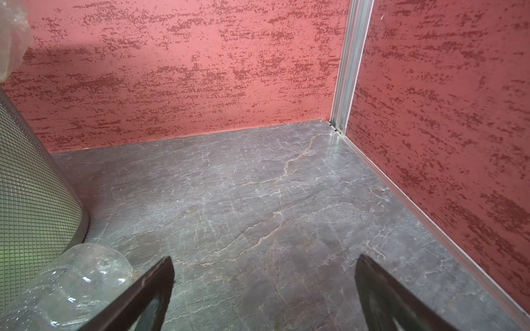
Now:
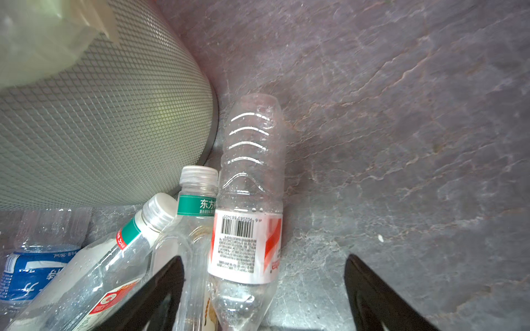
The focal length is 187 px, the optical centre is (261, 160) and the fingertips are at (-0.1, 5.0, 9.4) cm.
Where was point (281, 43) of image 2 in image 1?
[174, 198]
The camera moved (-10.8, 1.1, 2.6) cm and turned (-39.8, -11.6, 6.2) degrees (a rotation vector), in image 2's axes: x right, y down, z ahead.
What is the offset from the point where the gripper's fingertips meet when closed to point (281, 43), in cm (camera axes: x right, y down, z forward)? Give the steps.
In image 1: (174, 198)
Lens distortion: small
With the camera's turn undone = (174, 198) rotated by (39.8, 11.6, -6.2) degrees = (209, 69)
Shift in x = 209 - 281 = -72 px
Pixels from centre = 209 - 261 = -52 px
Depth = (focal length × move right - pixels from centre × move ahead) / shift = (187 × (-10.8) - (-52) × 2.6) / (-72) = (-2019.6 - (-135.2)) / (-72) = -1884.4 / (-72) = 26.2 cm
Right of the camera ≈ 2.8 cm
Down from the camera ≈ -15.5 cm
From the fingertips = (right, down, depth) - fingertips = (2.8, -15.5, 26.2) - (-0.1, 5.0, 9.4) = (2.9, -20.5, 16.8) cm
Between the fingers? no
